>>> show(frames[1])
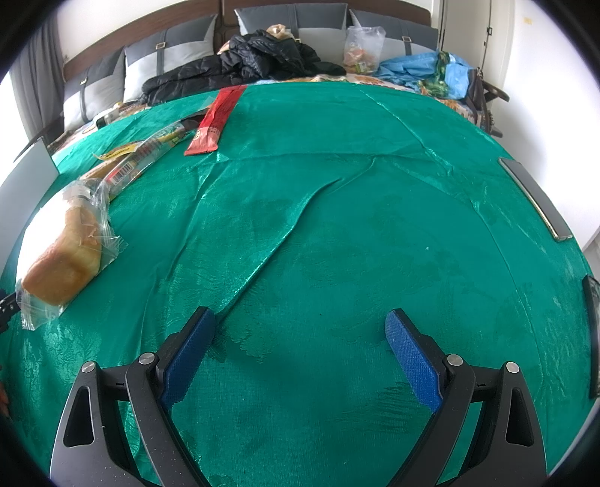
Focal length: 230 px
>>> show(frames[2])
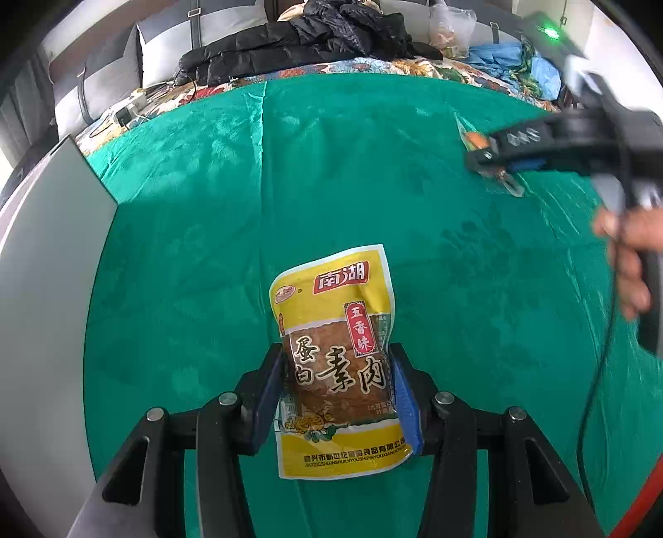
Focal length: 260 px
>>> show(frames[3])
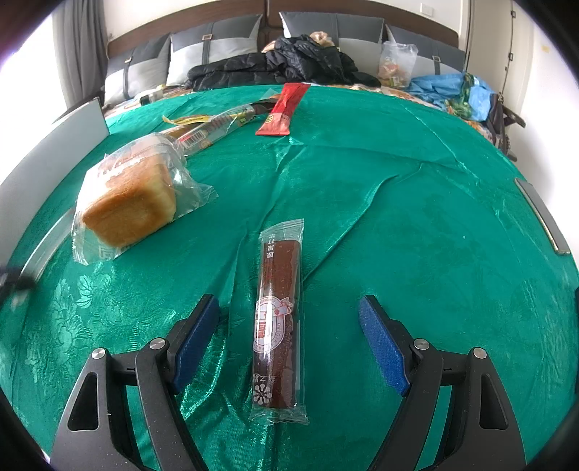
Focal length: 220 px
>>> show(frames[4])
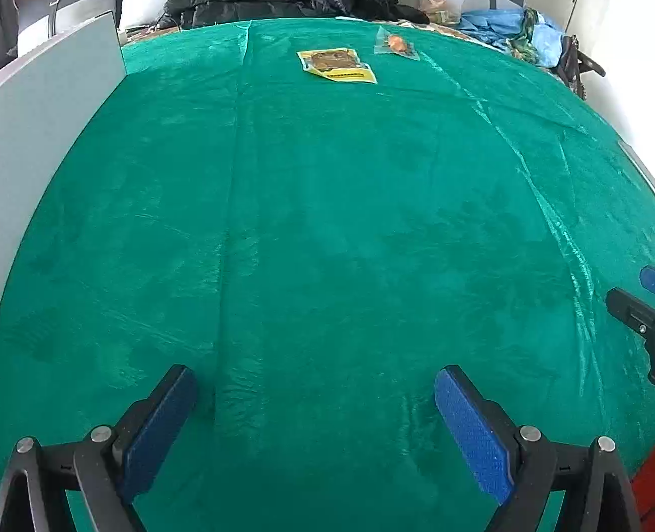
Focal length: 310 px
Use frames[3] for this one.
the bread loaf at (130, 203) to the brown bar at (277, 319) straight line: 0.125 m
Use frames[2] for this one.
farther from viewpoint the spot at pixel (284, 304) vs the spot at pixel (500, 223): the spot at pixel (500, 223)
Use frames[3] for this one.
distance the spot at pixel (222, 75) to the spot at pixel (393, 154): 0.894 m
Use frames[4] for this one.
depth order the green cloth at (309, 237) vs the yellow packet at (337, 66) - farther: the yellow packet
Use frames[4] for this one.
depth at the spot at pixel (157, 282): 0.132 m
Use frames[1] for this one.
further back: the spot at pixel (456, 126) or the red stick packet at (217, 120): the spot at pixel (456, 126)
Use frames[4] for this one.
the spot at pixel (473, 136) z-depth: 0.230 m
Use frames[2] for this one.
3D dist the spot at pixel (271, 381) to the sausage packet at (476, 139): 0.251 m
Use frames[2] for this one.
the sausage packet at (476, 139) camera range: 0.184 m
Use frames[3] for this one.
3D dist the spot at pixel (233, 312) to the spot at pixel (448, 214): 0.197 m
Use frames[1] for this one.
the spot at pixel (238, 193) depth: 0.178 m
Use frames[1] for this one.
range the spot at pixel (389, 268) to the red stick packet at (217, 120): 0.241 m
